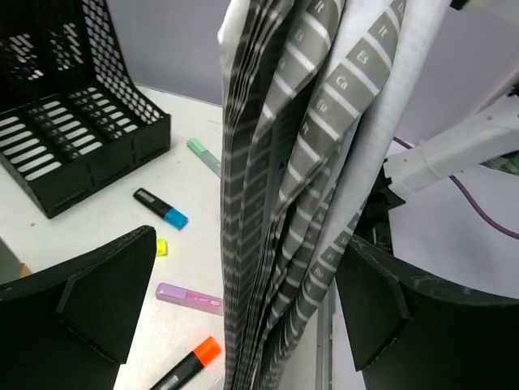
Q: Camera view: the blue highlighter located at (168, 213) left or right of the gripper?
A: left
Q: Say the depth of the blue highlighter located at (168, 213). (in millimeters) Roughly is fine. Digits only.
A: 552
